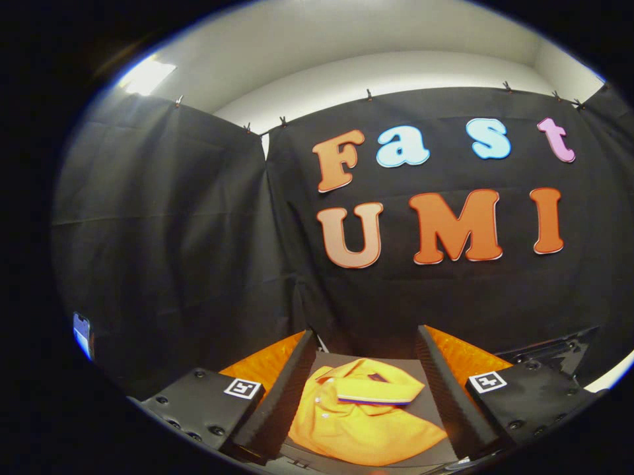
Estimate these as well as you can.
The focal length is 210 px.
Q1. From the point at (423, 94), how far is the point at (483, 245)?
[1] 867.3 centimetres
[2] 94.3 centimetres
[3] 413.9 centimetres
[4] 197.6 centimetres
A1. 2

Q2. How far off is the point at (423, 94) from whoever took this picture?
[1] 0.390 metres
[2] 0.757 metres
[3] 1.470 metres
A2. 2

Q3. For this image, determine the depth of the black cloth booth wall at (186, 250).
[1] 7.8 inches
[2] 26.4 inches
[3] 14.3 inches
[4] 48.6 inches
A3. 2

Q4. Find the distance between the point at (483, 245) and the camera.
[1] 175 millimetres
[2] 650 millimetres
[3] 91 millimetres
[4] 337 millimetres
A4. 2

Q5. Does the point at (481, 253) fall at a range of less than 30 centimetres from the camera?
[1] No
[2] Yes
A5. 1

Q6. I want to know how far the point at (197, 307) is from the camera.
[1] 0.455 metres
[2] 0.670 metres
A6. 2

